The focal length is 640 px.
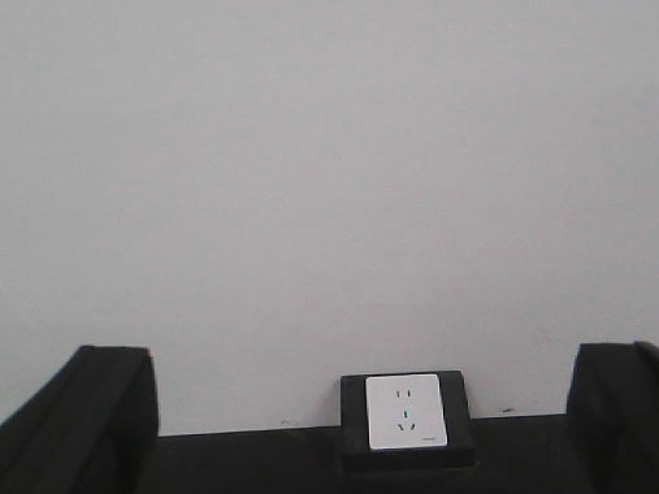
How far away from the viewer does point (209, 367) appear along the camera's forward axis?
0.78 m

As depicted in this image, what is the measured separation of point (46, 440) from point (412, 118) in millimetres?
627

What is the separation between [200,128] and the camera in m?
0.69

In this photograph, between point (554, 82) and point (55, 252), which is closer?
point (554, 82)

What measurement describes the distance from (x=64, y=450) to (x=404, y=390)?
2.245ft

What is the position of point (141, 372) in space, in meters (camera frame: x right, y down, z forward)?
(-0.031, 0.021, 0.110)

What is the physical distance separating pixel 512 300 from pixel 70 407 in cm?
69.6

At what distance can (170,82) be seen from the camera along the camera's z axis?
0.68 m

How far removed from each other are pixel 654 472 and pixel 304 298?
671mm

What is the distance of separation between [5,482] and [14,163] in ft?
2.31

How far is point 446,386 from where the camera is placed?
0.75 meters

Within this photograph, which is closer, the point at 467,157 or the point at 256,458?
the point at 467,157

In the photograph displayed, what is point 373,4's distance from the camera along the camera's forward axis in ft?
2.12

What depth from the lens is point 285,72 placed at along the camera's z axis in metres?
0.67

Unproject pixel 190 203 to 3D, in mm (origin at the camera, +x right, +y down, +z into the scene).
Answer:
(-153, -48, 718)

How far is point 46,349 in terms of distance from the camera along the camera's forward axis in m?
0.78

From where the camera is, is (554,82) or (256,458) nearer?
(554,82)

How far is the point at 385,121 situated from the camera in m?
0.68

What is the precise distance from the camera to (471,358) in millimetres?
769

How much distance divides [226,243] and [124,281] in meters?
0.13

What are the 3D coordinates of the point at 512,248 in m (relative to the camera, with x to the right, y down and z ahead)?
(0.209, 0.002, 0.724)
